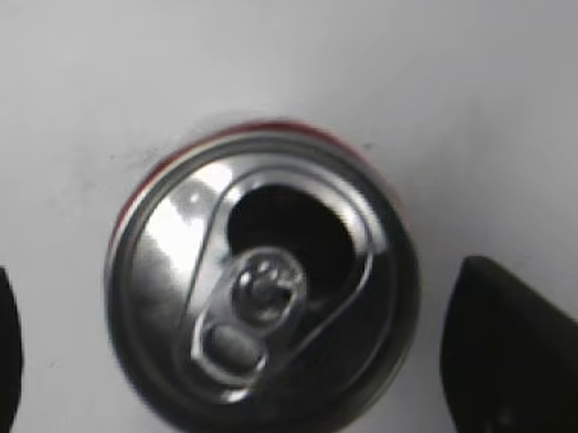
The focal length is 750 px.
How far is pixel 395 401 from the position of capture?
0.919 ft

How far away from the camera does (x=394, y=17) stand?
0.849ft

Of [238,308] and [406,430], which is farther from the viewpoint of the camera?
[406,430]

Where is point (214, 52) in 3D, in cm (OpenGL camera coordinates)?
(-2.6, 5.7, -25.5)

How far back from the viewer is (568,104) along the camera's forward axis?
0.269 metres

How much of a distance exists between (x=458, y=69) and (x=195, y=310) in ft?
0.559

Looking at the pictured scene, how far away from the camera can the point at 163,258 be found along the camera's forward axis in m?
0.125

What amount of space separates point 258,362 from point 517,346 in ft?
0.152

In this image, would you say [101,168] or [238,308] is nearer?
[238,308]

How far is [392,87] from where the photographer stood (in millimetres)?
263

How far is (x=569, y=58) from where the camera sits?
10.49 inches

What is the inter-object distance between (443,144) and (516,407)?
0.576 ft

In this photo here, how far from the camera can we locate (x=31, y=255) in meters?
0.260

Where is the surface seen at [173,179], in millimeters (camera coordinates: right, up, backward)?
(-19, 6, -125)

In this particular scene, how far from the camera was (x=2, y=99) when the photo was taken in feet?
0.824

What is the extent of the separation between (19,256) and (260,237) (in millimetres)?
160

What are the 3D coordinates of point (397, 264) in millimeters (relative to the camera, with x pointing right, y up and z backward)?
(19, -8, -131)

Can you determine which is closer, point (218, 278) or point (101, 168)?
point (218, 278)

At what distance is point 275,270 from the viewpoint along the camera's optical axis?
127 millimetres

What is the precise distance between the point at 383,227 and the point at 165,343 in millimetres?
42

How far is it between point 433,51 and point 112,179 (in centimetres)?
12.1
